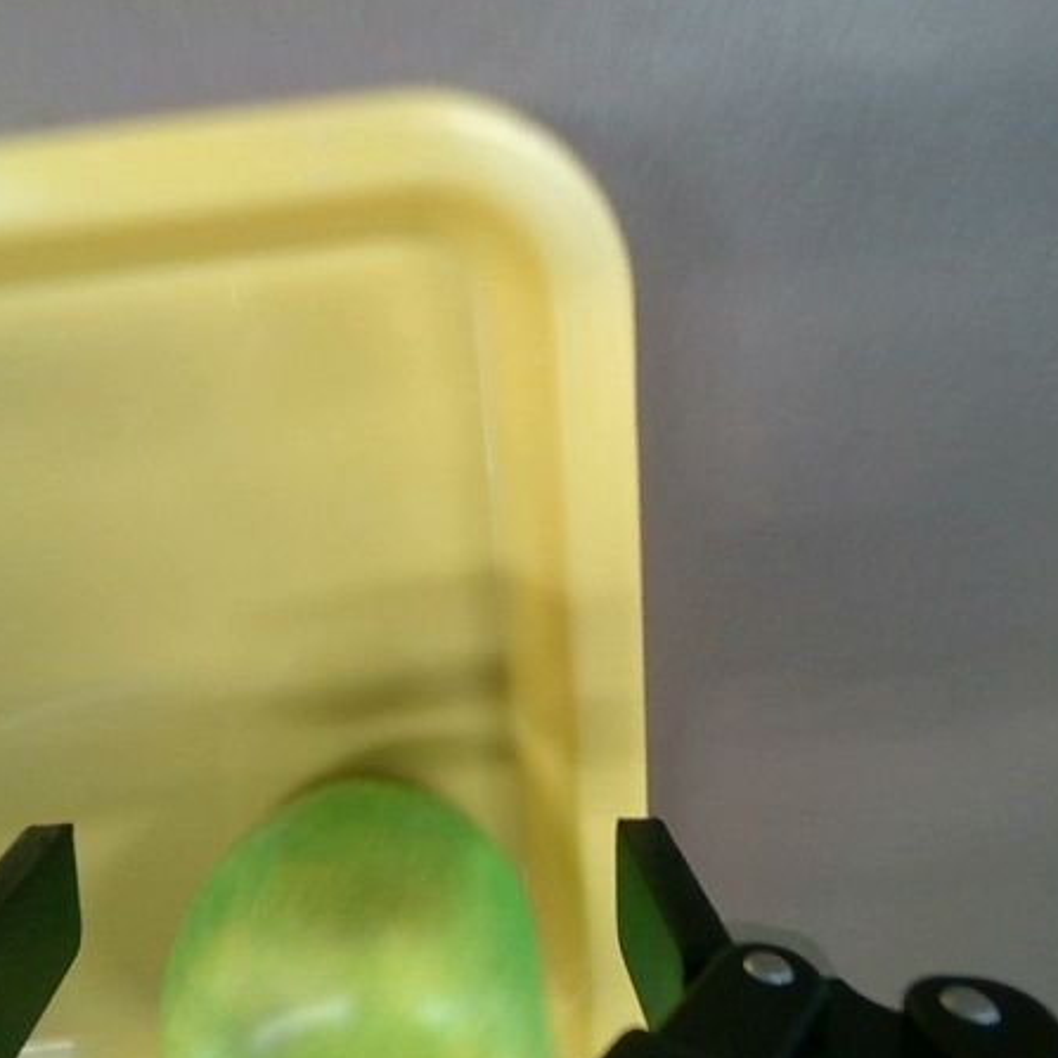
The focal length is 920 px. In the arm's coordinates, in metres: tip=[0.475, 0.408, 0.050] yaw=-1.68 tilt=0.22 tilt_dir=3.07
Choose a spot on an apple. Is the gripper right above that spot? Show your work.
Apple: pixel (358, 940)
Spot straight below the gripper: (356, 701)
Gap right in the image: about 0.001 m
Gap up in the image: about -0.013 m
Image right, in the arm's axes = (cos(yaw), sin(yaw)) = (cos(-1.68), sin(-1.68)) = (-0.109, -0.994)
Image up, in the arm's axes = (-sin(yaw), cos(yaw)) = (0.994, -0.109)
Move = gap right * image right + gap up * image up = 0.001 * (-0.109, -0.994) + (-0.013) * (0.994, -0.109) = (-0.013, 0.000) m
Target = tip + move = (0.475, 0.408) + (-0.013, 0.000) = (0.462, 0.408) m
Length of the move = sqrt((-0.013)^2 + 0.000^2) = 0.013 m
Lined up (within 0.02 m)? 0.013 < 0.02, so yes
